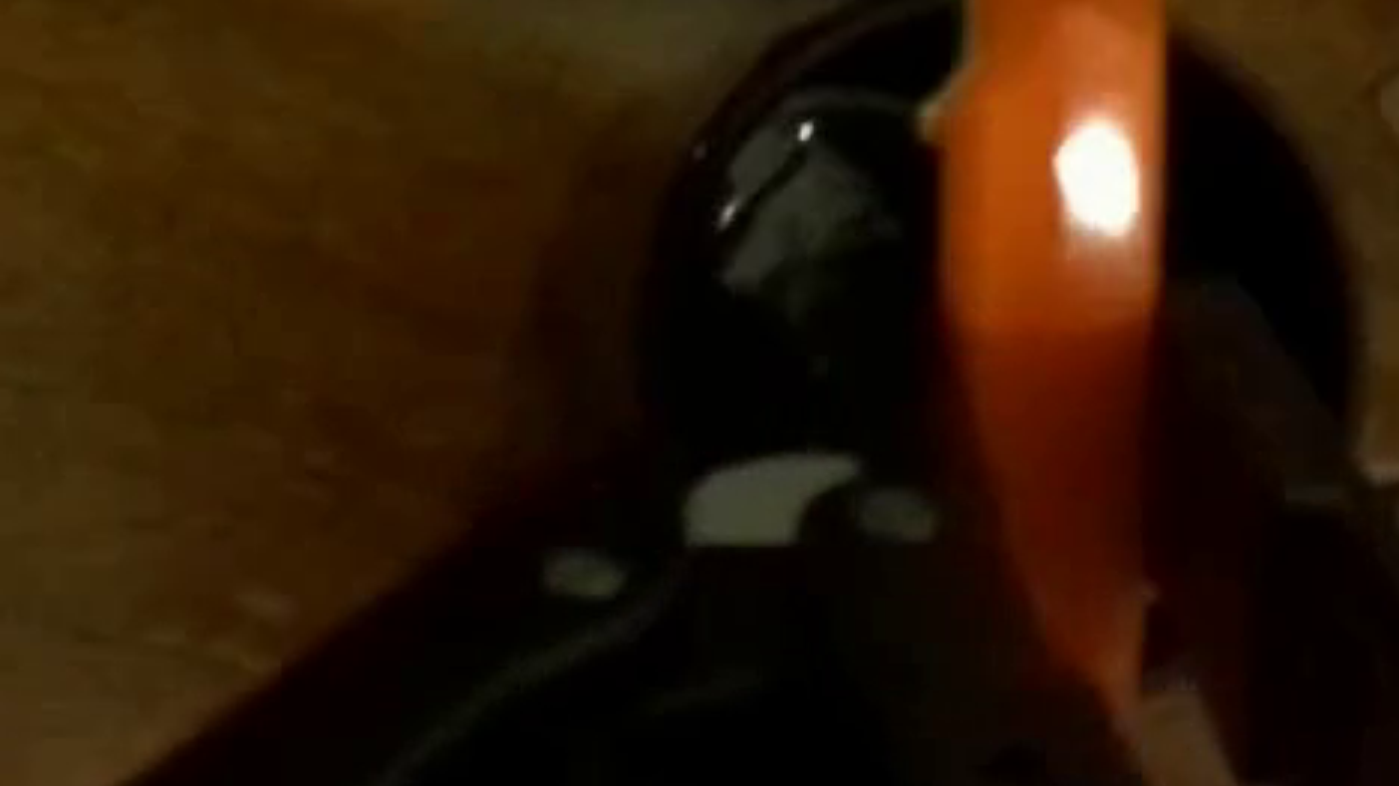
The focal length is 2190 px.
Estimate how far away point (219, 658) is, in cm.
31.6
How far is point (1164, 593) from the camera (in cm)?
16.3
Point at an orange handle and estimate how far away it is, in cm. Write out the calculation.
Position in the image: (1047, 124)
Opposite edges: (941, 183), (1162, 189)
Size in the image = √((1162 − 941)² + (189 − 183)²) = 221 px
True size ≈ 1.5 cm
Depth = focal length × true size / size in the image = 2190 × 1.5 / 221 = 14.9 cm
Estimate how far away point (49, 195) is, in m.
0.312
